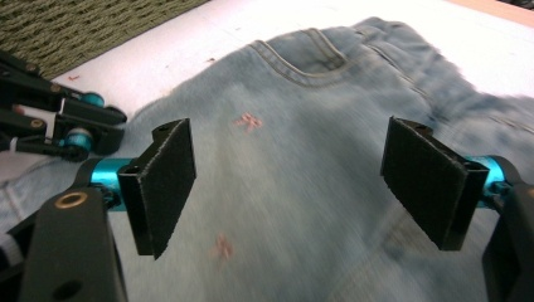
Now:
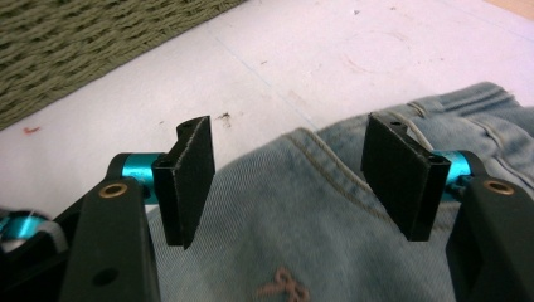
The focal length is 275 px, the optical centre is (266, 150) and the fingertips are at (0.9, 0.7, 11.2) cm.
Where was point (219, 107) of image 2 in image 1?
[207, 55]
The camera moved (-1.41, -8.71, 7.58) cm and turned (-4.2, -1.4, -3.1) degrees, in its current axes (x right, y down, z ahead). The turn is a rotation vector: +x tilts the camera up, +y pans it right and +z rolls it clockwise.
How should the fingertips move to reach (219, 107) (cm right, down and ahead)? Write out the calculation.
Same point in image 1: (207, 55)
Lens distortion: small
Corrected for the turn = (207, 55) rotated by (4.2, 1.4, 3.1) degrees = (218, 29)
Disparity in y = 29 - 107 = -78 px
Pixels from centre = 29 - 150 = -121 px
Depth = (focal length · move down - pixels from centre · move ahead) / disparity = (275 · (-8.71) - (-121) · 7.58) / (-78) = (-2395.25 - (-917.18)) / (-78) = -1478.07 / (-78) = 18.9 cm
Right of the camera = (x - centre x) · depth / focal length = (219 - 266) · 18.9 / 275 = -3.2 cm
Down from the camera = (y - centre y) · depth / focal length = (107 - 150) · 18.9 / 275 = -3.0 cm
From the fingertips = (right, down, depth) - fingertips = (-3.2, -3.0, 18.9) - (0.9, 0.7, 11.2) = (-4.1, -3.7, 7.7) cm
Between the fingers? no
